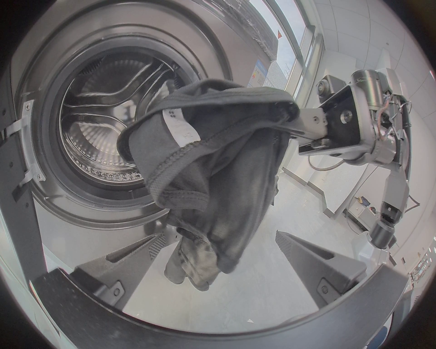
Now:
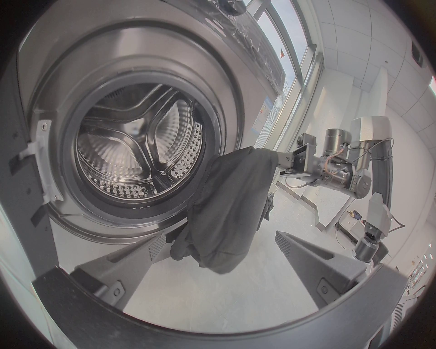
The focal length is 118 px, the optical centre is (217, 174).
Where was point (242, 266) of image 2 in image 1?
[247, 255]
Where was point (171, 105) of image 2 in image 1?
[160, 85]
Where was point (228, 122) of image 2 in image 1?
hidden
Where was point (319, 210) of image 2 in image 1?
[327, 196]
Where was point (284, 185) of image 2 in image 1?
[290, 171]
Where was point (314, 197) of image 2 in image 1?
[321, 183]
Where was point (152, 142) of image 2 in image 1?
hidden
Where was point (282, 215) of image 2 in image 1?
[288, 201]
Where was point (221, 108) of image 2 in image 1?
[204, 69]
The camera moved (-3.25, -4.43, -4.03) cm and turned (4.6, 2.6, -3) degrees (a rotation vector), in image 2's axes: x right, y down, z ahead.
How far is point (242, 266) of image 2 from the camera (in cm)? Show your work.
In image 1: (247, 255)
Lens distortion: too large to triangulate
Estimated depth ≈ 54.8 cm
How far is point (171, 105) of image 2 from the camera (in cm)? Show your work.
In image 1: (160, 85)
Lens distortion: too large to triangulate
Estimated depth ≈ 41.9 cm
